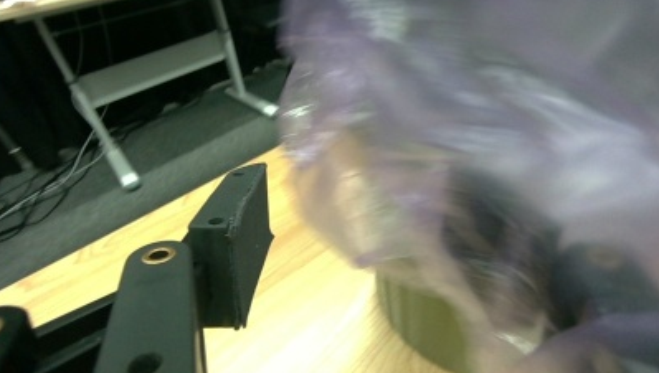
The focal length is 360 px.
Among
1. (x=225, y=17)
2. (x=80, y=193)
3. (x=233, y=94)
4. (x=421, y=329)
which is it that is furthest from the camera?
(x=233, y=94)

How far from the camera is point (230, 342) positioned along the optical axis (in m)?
0.288

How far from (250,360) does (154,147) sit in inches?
67.77

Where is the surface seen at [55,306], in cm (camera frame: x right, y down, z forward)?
(-25.4, 11.1, 32.8)

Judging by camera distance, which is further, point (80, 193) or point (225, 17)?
point (225, 17)

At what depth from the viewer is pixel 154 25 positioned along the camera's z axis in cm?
176.4

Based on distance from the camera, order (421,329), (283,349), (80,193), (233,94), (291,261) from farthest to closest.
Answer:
(233,94)
(80,193)
(291,261)
(283,349)
(421,329)

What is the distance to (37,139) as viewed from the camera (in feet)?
5.248

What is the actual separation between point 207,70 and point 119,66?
1.758ft

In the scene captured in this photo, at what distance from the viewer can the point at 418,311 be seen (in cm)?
23.4

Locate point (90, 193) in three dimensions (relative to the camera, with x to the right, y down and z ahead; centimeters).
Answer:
(-102.7, 3.2, 152.3)

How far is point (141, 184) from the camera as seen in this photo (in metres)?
1.548

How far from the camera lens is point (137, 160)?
5.520ft

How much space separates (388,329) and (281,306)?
3.63 inches

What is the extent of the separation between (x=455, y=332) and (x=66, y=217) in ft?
5.396

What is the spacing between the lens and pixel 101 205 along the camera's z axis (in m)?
1.462

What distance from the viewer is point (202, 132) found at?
183.4 cm

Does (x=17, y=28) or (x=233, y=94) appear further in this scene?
(x=233, y=94)

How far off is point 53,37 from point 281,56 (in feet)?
4.000

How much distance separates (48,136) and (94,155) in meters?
0.201

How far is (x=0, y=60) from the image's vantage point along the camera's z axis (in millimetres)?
1441

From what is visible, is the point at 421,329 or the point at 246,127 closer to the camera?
the point at 421,329

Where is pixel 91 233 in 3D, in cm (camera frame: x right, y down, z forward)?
(-89.7, 17.7, 133.9)
